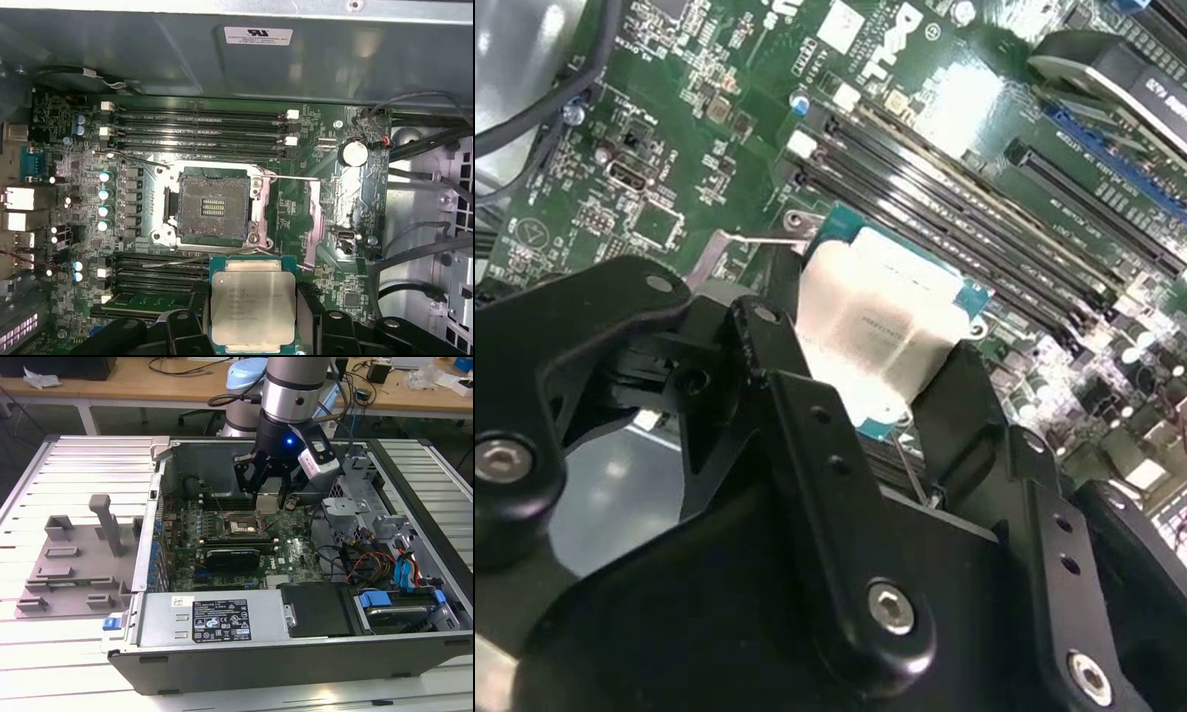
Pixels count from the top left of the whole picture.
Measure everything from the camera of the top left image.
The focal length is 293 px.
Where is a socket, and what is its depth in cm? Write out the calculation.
Pixel: (212, 208)
Opposite edges: (179, 204), (247, 208)
Apparent size = √((247 − 179)² + (208 − 204)²) = 68 px
Actual size ≈ 5.8 cm
Distance from the camera = focal length × actual size / apparent size = 293 × 5.8 / 68 = 25.0 cm
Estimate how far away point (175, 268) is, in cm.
25.2
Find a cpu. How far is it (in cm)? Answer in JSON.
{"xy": [251, 304], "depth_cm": 14.4}
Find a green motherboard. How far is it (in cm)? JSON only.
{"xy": [346, 295], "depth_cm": 24.8}
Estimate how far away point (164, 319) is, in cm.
10.9
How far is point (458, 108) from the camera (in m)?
0.213
